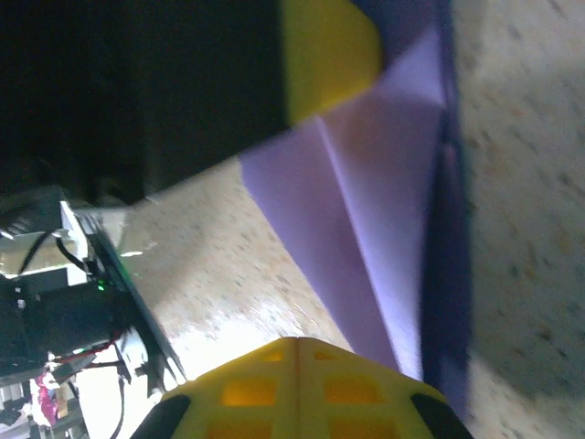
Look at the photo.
Which one is deeper in the image, the point at (387, 235) or the point at (204, 30)? the point at (387, 235)
distance from camera to the point at (377, 28)? around 97 mm
What's the as-the-crow-flies distance from the point at (556, 387) to the point at (204, 30)? around 108 mm
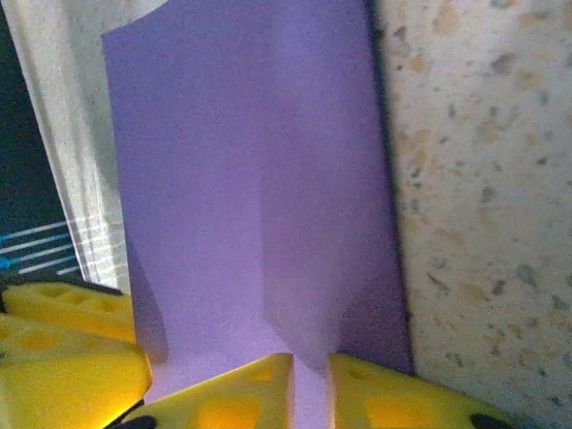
Which one is deeper in the image, the point at (13, 399) or the point at (555, 401)? the point at (13, 399)
distance from camera to the point at (471, 358)? around 64 mm
What's the as-the-crow-flies distance from the point at (471, 358) to the point at (555, 401)? around 13 mm
